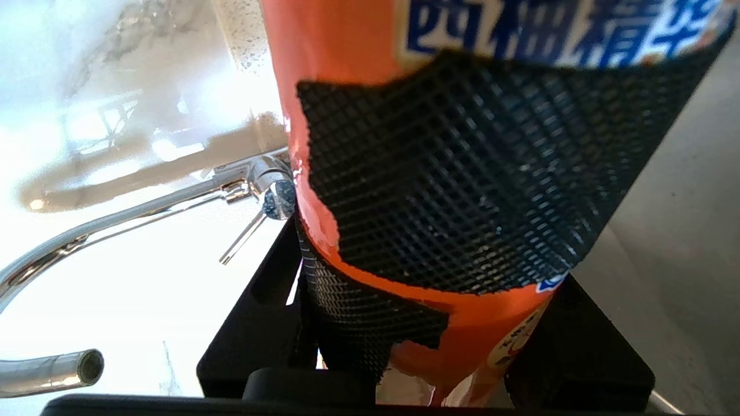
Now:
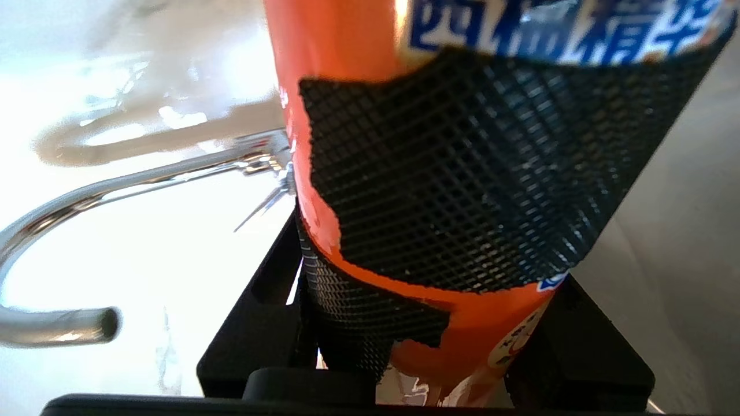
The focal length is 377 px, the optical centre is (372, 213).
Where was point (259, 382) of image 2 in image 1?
on the gripper
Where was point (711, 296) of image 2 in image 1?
[702, 282]
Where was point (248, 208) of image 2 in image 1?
[238, 235]
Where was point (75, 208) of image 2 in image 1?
[60, 252]
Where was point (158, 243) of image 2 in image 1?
[151, 278]
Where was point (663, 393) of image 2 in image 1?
[668, 385]
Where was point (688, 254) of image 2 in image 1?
[673, 242]
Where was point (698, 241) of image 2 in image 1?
[681, 228]
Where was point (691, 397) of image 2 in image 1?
[698, 388]
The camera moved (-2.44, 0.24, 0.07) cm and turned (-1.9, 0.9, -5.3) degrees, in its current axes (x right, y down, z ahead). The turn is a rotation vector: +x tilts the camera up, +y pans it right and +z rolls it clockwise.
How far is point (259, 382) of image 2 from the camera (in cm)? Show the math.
Same point in image 1: it moves with the camera, so can't triangulate
Depth: about 6.7 cm
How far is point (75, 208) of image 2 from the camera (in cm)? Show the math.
Same point in image 1: (60, 252)
Lens distortion: small
Without the rotation = (60, 252) rotated by (1.9, -0.9, 5.3) degrees = (49, 210)
Parallax in x = 49 - 75 = -26 px
Pixels from centre = 49 - 372 = -323 px
Depth = (focal length * move right - pixels from centre * move ahead) / parallax = (377 * (-2.44) - (-323) * 0.07) / (-26) = (-919.88 - (-22.61)) / (-26) = -897.27 / (-26) = 34.5 cm
